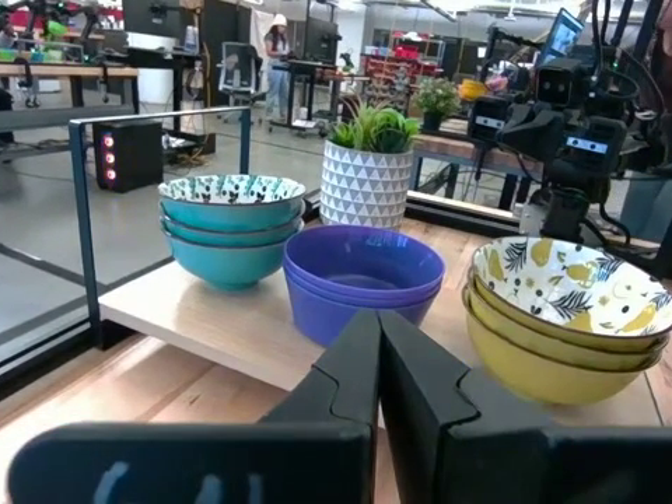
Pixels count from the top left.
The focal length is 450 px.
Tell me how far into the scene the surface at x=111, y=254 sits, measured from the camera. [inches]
97.8 inches
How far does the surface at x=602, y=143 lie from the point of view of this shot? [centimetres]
51.1 centimetres
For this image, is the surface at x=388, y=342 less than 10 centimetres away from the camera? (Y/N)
Y
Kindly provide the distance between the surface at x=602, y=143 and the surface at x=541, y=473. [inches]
22.5 inches
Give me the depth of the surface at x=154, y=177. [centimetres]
361.4 centimetres
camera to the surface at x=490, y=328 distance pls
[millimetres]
272 millimetres
